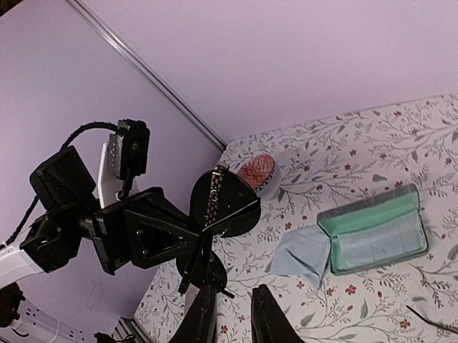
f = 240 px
**Question:** Give the along-axis distance from the fingertip plane to the light blue cloth seen at 301,255. Report lengths in m.
**Answer:** ~0.247 metres

**Question:** Left/right offset of the light blue cloth seen at 301,255 with respect to the end effector in m?
**Answer:** 0.130 metres to the right

